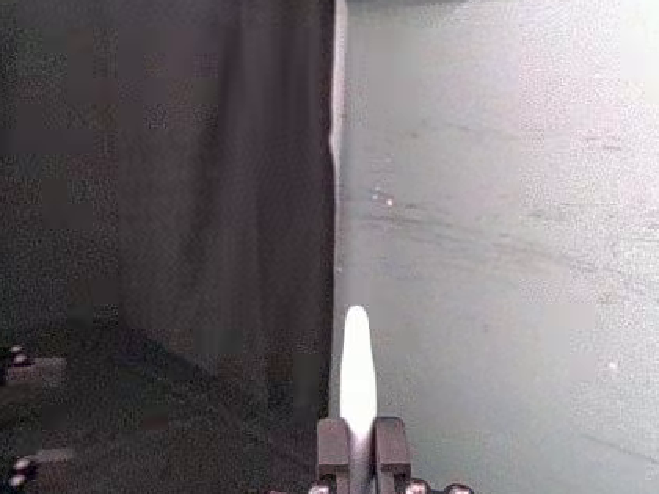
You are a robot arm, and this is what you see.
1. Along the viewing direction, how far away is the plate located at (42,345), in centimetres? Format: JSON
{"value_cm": null}
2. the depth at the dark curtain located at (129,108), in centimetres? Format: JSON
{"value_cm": 79.5}
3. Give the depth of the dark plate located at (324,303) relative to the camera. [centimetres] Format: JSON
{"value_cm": null}
